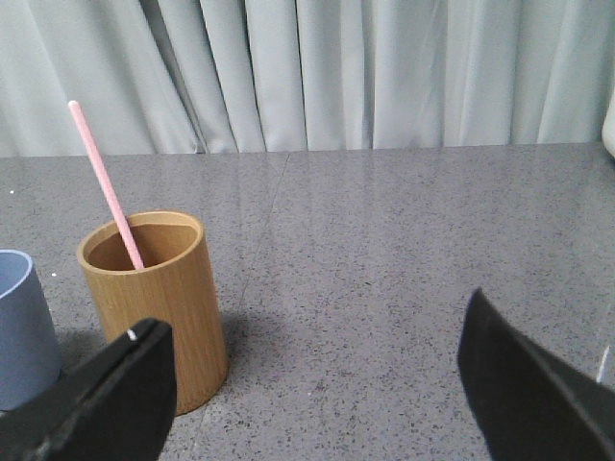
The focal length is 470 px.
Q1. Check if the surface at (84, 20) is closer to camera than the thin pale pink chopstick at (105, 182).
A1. nope

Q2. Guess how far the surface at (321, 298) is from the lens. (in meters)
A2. The surface at (321, 298) sits about 0.458 m away.

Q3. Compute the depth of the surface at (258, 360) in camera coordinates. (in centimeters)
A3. It's 39.2 cm away.

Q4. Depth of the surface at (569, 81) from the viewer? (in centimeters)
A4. The camera is 70.0 cm from the surface at (569, 81).

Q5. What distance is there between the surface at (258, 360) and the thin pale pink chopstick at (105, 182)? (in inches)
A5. Just about 7.3 in.

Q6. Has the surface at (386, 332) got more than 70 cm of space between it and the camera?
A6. nope

